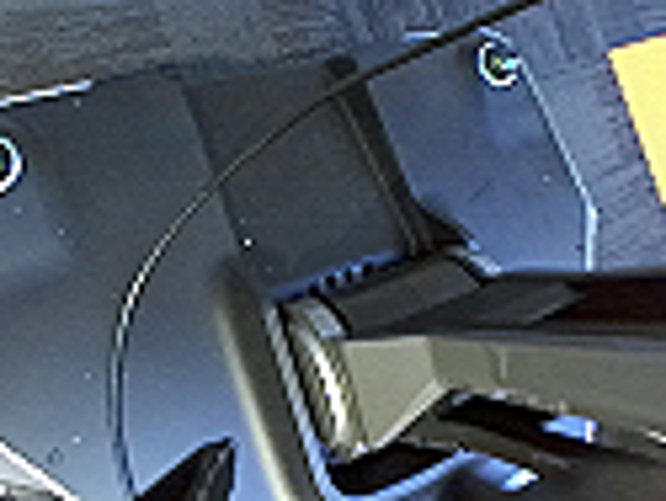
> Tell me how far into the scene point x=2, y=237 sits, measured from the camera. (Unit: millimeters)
About 348 mm.
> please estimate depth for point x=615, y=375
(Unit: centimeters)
Around 17.7 cm.
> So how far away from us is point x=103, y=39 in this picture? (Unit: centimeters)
Point x=103, y=39 sits about 67.1 cm away.
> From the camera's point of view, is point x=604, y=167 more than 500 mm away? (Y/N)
Y
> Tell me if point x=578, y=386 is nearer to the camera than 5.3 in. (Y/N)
N
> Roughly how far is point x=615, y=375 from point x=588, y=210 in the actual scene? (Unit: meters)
Around 0.466 m.
